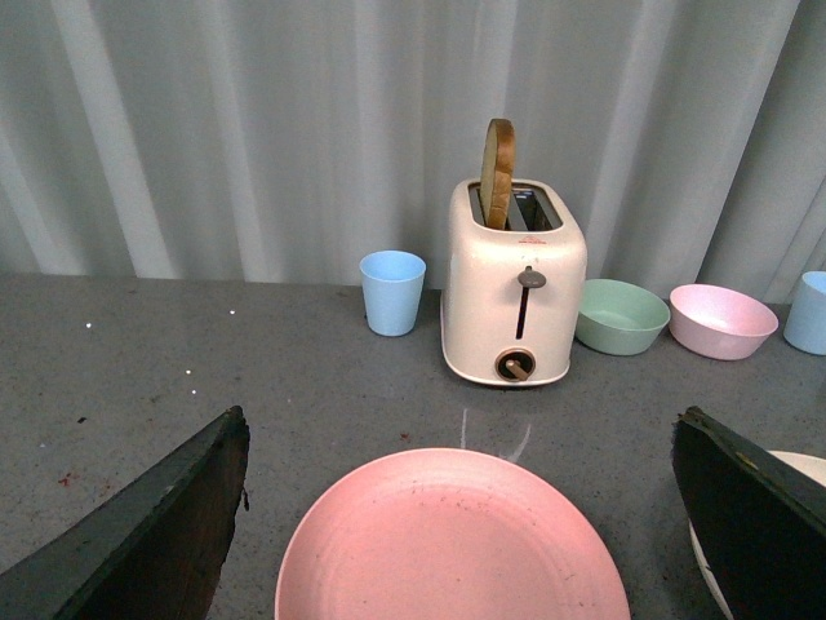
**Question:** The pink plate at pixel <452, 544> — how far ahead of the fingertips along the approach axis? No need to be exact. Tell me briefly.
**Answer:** Approx. 18 cm.

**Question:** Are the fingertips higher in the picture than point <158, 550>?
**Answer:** Yes.

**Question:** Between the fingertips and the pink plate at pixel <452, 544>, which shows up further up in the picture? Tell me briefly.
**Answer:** The fingertips are further up in the picture.

